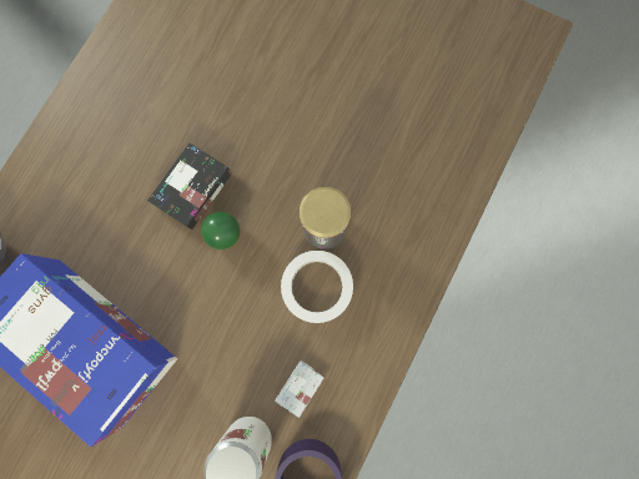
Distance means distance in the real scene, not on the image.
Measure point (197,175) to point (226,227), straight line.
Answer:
Around 10.2 cm
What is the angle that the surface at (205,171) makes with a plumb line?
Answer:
Around 90°
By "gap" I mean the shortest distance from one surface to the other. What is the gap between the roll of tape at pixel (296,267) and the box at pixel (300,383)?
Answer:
Around 5.7 cm
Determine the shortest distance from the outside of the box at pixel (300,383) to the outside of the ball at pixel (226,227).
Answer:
Around 19.5 cm
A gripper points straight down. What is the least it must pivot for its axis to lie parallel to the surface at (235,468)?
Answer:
Around 90°
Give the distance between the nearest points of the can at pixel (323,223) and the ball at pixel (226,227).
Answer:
Around 9.3 cm
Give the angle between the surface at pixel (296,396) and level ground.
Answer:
Around 0°
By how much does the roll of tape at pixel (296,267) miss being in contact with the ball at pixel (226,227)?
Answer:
Around 8.3 cm
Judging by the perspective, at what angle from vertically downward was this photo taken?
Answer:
Around 9°
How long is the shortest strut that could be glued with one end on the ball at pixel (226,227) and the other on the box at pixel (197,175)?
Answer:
Around 1.8 cm
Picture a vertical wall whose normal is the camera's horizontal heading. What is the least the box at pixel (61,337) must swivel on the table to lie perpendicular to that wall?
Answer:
Around 50°
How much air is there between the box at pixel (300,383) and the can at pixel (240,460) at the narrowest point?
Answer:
Around 3.5 cm
